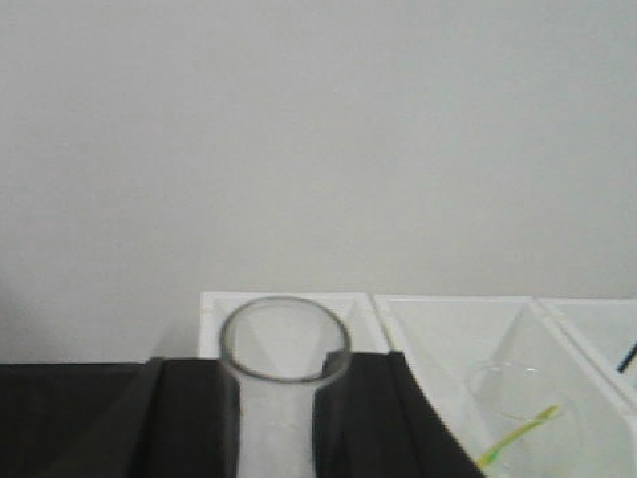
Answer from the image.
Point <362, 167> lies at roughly 622mm from the camera.
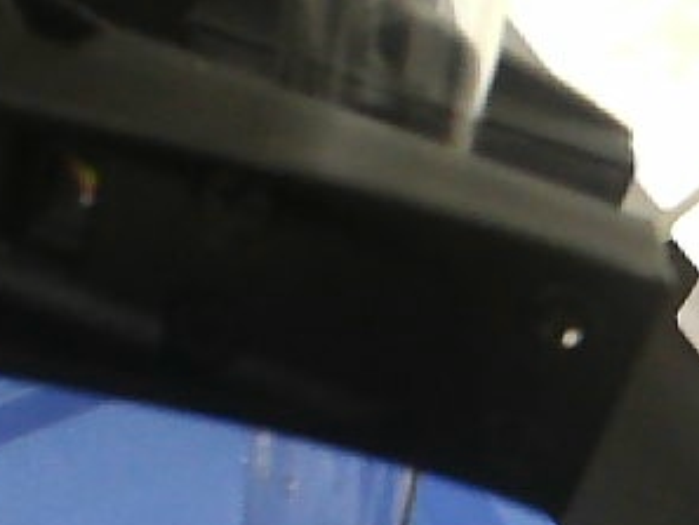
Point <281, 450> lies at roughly 109mm from the camera.
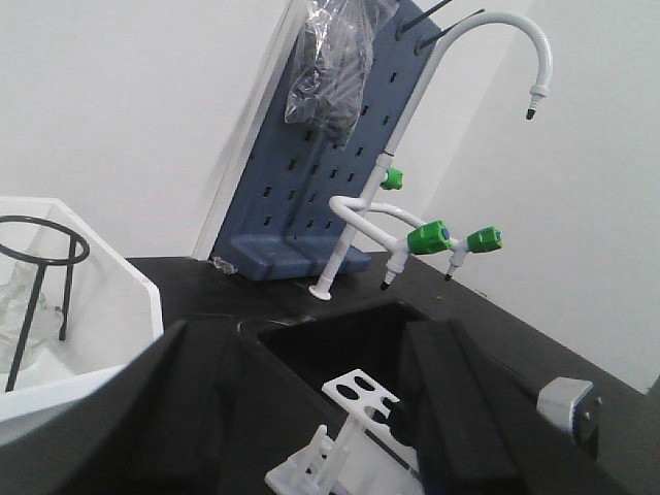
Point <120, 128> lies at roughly 638mm from the camera.
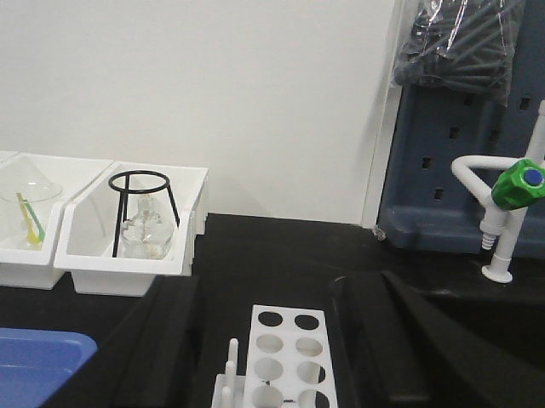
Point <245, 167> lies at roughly 771mm from the camera.
